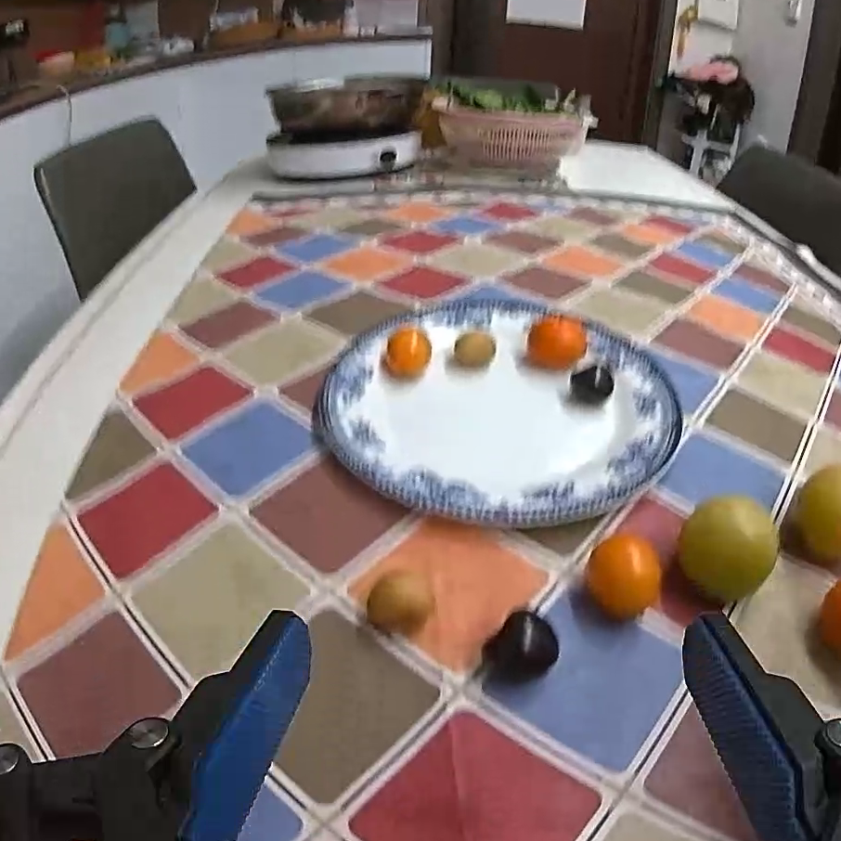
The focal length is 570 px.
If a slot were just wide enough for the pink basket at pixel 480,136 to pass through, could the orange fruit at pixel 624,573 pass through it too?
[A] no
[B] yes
B
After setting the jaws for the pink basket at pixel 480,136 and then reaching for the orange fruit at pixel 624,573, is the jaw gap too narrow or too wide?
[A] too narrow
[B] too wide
B
